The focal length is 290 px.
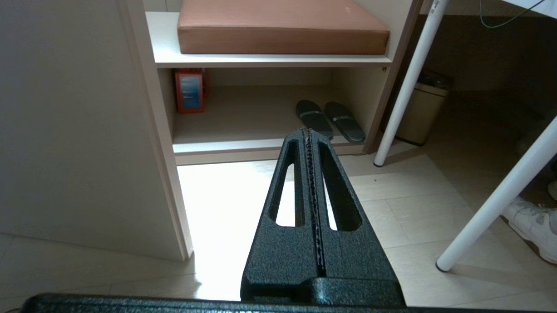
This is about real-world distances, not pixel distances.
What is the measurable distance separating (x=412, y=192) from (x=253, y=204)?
0.616 meters

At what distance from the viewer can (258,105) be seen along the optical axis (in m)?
1.357

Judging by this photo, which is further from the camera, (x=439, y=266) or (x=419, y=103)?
(x=419, y=103)

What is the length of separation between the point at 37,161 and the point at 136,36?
1.342 ft

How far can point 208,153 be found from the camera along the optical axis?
1.134 meters

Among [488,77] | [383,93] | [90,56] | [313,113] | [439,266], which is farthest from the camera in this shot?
[488,77]

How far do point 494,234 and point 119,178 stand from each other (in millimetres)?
1170

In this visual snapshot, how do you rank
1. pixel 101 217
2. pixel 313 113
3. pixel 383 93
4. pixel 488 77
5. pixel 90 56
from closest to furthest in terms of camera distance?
pixel 90 56 < pixel 101 217 < pixel 383 93 < pixel 313 113 < pixel 488 77

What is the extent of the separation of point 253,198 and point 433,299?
627mm

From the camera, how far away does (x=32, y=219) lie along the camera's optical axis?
77.6cm

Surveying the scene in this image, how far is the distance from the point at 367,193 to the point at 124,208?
817 millimetres

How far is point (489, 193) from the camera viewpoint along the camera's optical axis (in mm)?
1131

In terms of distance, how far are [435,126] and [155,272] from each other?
54.42 inches

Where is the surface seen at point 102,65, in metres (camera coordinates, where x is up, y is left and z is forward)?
(0.146, 0.283, 0.461)

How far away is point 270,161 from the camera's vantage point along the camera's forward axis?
3.877 feet

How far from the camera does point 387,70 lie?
1.036 meters

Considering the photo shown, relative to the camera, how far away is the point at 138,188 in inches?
25.30

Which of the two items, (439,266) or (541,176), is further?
(541,176)

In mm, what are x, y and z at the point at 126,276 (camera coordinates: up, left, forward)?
(-333, 423, 793)

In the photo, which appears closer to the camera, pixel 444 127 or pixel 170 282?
pixel 170 282

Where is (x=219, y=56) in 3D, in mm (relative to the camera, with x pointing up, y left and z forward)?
(316, 191, 921)

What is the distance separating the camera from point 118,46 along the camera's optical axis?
43.8cm

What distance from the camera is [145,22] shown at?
448mm
